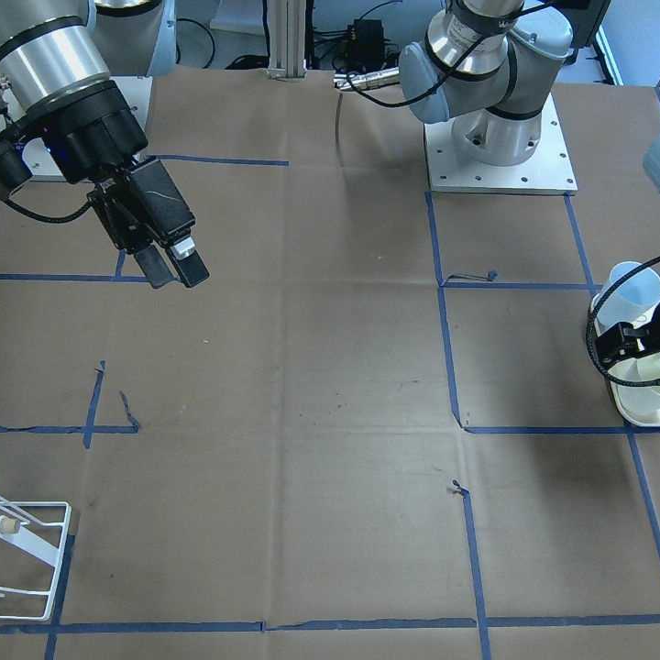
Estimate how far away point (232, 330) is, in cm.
92.8
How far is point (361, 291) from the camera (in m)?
0.97
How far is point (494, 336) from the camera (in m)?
0.94
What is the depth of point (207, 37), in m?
2.29
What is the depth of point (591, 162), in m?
1.14
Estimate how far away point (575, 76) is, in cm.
227.6
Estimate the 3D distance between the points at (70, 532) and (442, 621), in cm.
45.5
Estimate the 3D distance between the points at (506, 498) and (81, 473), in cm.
54.5
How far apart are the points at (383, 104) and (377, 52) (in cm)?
122.6
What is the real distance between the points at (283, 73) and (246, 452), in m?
0.72
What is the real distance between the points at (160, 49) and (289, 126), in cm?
27.5
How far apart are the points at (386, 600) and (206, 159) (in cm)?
75.1
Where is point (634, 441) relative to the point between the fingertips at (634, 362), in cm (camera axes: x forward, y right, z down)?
2.6, 1.2, 10.8
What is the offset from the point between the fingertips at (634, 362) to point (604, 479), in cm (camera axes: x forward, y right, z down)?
-0.4, -4.1, 15.4
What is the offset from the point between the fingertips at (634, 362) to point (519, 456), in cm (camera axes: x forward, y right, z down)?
1.1, -14.9, 12.5
